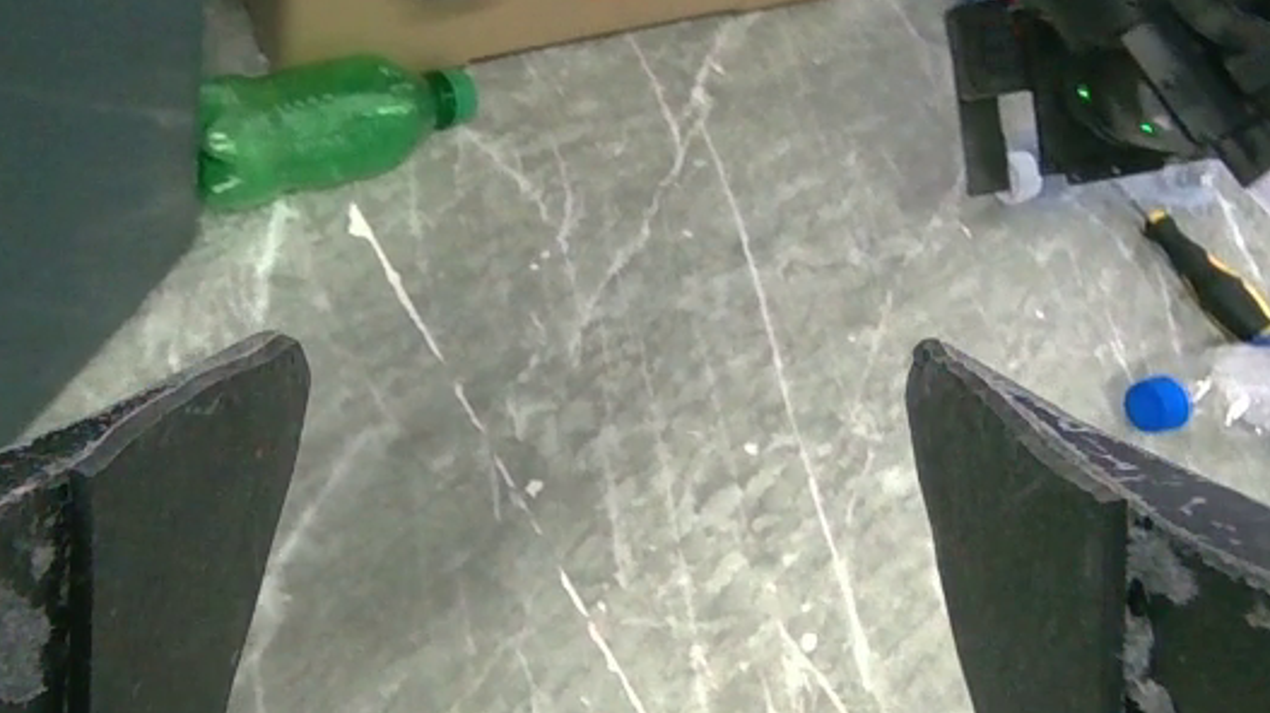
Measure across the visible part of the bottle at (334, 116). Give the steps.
Real size ~ 6.0 cm
Opposite edges: (326, 62), (344, 182)
Size in pixels = sqrt((344 - 326)**2 + (182 - 62)**2) = 121 px
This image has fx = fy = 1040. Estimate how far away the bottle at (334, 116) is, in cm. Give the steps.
Distance from the camera = focal length * real size / size in pixels = 1040 * 6.0 / 121 = 51.6 cm
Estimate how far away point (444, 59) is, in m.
0.585
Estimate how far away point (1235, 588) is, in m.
0.068
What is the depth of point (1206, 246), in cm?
71.0
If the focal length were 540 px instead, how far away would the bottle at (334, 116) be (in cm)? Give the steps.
Distance from the camera = focal length * real size / size in pixels = 540 * 6.0 / 121 = 26.8 cm
